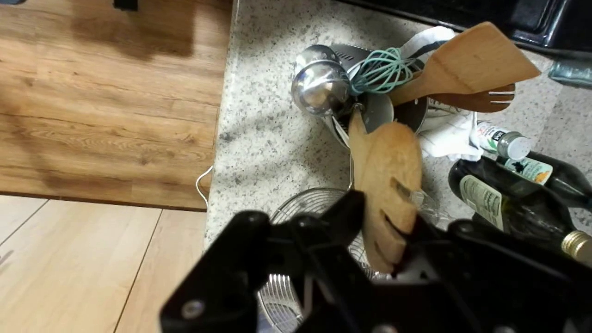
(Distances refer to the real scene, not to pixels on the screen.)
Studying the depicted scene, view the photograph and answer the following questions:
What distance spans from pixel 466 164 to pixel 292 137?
32.4 centimetres

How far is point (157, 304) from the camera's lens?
0.953 metres

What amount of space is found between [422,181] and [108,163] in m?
1.284

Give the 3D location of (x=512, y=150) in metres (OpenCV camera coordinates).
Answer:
(0.343, -0.027, 0.546)

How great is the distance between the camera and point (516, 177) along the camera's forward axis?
562 millimetres

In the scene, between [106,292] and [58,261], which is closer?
[106,292]

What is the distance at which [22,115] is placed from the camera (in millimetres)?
1292

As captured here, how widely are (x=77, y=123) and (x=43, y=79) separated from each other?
0.186 metres

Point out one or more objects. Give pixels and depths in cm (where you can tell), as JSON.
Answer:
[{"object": "teal wire whisk", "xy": [381, 71]}, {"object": "squared pale wooden spatula", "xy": [481, 60]}, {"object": "shiny metal ladle", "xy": [323, 89], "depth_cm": 32.5}]

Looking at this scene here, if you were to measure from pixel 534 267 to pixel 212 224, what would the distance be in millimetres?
565

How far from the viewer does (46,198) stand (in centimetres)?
138.4

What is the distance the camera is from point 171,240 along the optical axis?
1.238 metres

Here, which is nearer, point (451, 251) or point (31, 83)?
point (451, 251)

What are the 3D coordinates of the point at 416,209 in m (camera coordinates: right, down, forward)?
(0.044, 0.016, 0.128)

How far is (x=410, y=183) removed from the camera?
129mm

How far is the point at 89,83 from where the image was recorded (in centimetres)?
128.4

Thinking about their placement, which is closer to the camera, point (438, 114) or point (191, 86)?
point (438, 114)

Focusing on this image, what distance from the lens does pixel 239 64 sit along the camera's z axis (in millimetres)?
516
